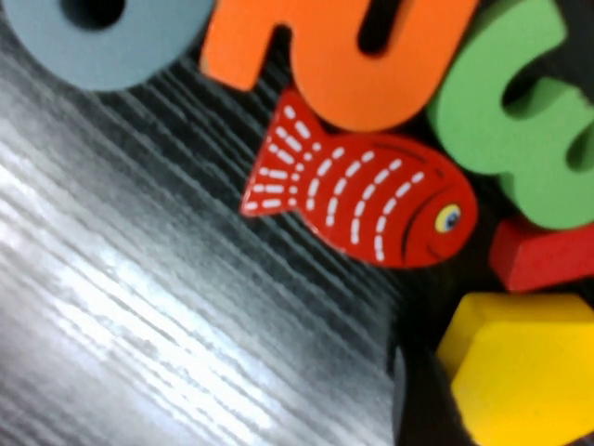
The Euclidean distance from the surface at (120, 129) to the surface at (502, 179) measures 3 in.
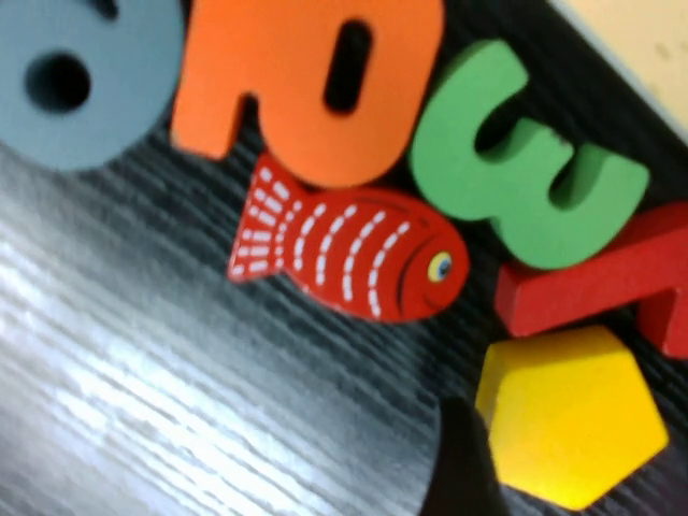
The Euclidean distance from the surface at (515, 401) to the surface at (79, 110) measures 4 in.
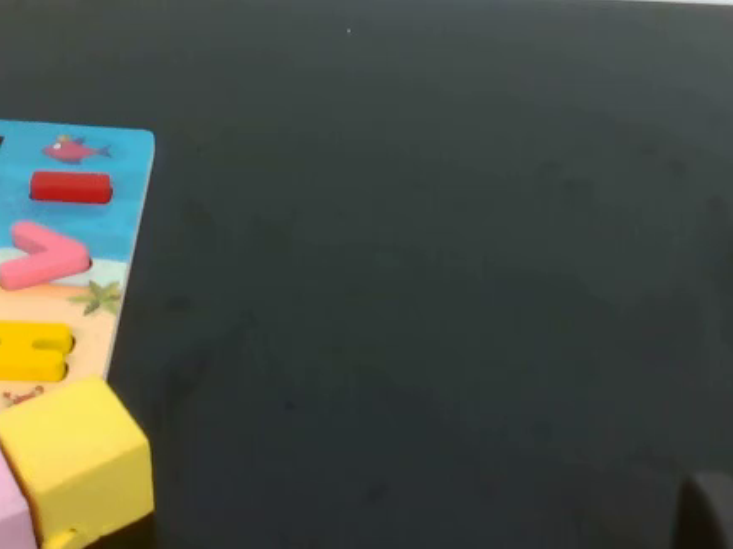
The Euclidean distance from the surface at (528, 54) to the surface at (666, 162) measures 4 in.
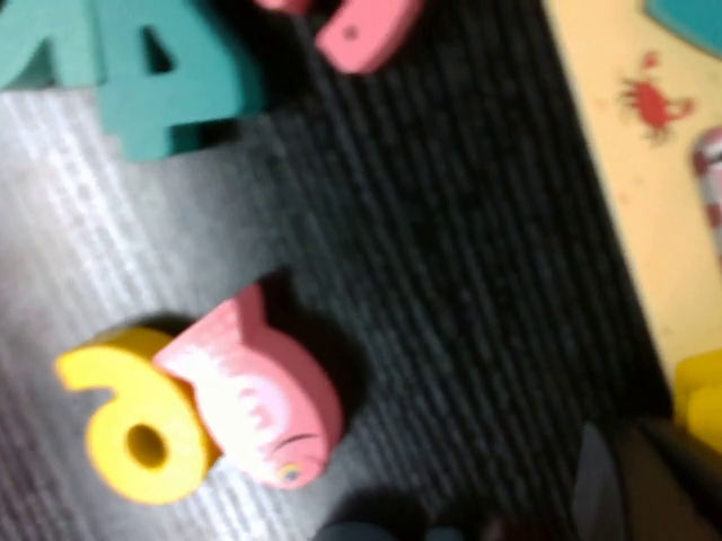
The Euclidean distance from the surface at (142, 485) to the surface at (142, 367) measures 1 in.
